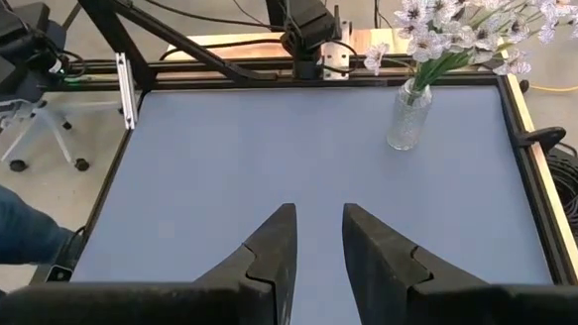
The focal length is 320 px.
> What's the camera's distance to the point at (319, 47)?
Around 62.1 centimetres
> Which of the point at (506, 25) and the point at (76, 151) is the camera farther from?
The point at (76, 151)
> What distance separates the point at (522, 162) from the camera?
Around 51.6 centimetres
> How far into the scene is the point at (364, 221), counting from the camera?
Around 8.8 centimetres
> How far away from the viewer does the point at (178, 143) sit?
Around 63.4 centimetres
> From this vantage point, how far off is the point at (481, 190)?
Around 51.4 centimetres
